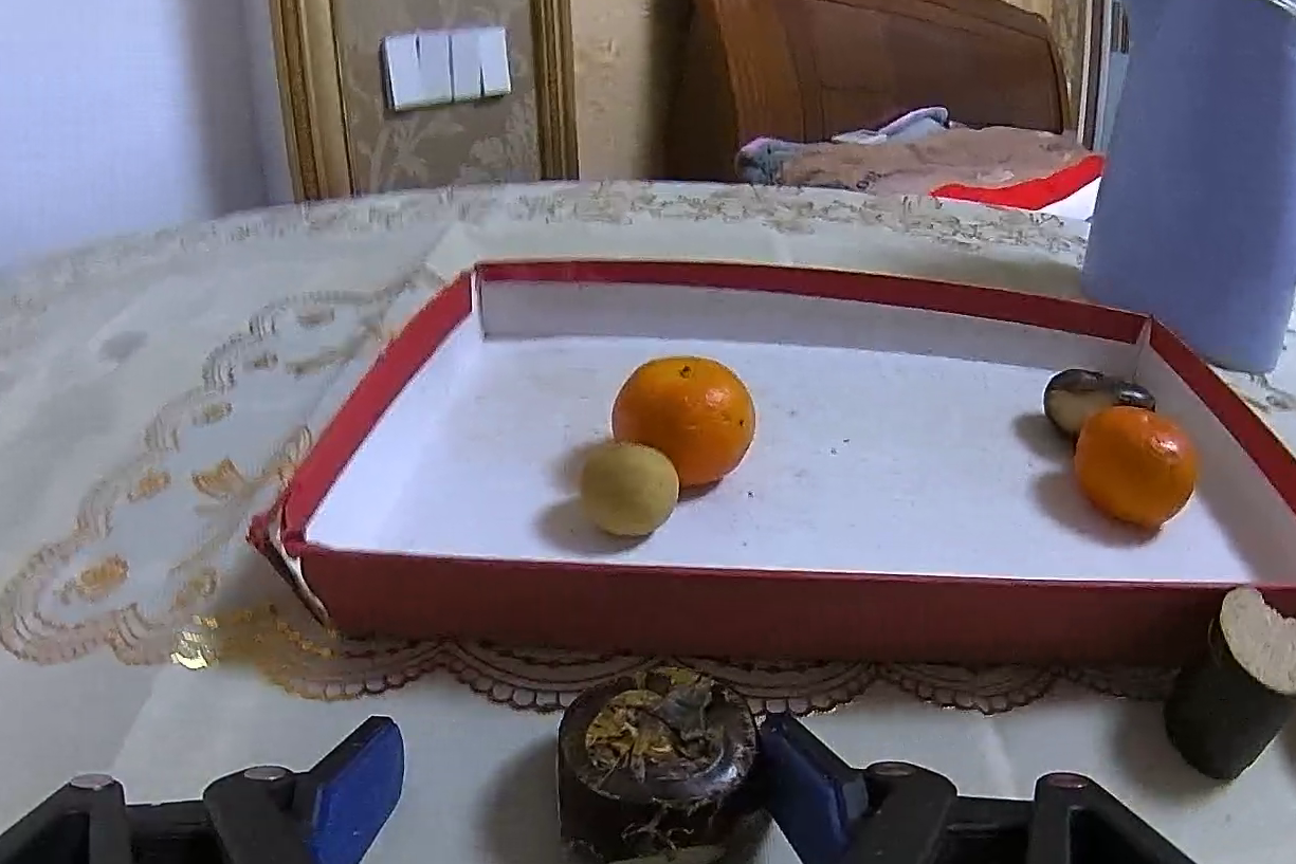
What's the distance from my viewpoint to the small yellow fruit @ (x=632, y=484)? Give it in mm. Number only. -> 211
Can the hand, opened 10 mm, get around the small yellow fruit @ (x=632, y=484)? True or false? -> false
